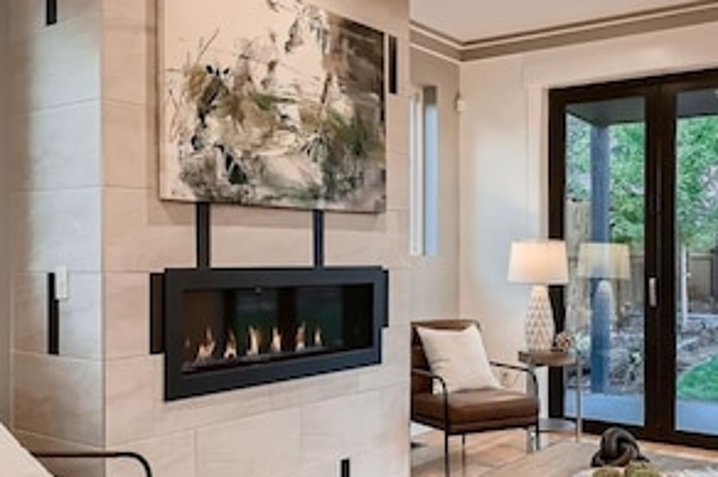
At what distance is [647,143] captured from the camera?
17.9ft

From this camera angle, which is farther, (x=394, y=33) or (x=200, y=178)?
(x=394, y=33)

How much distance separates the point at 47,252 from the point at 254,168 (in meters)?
0.91

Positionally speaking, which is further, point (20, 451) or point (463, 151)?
point (463, 151)

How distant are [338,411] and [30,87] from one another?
2022mm

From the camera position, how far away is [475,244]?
6105 millimetres

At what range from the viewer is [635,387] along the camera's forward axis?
551cm

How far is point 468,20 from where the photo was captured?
5588 millimetres

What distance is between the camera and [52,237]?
3173mm

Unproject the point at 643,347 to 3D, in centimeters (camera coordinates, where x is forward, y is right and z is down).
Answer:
(546, 196, 75)

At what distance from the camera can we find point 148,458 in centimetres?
312

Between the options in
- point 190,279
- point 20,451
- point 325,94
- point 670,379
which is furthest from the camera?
point 670,379

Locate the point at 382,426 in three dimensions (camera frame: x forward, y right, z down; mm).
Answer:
(4283, 129, 1007)

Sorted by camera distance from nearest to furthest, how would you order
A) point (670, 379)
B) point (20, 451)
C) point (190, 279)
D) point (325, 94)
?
1. point (20, 451)
2. point (190, 279)
3. point (325, 94)
4. point (670, 379)

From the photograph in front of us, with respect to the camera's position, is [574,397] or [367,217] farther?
[574,397]

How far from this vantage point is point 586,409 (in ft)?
18.8

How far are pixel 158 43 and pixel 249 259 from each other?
3.21 ft

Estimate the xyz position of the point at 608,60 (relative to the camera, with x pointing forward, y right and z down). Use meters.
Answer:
(5.46, 1.70, -1.20)

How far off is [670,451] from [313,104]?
10.9ft

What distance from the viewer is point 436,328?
5.21m

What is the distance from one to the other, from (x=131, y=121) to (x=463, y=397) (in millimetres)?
2501

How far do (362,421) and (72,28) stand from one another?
7.56 ft

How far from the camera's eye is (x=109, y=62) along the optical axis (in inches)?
120
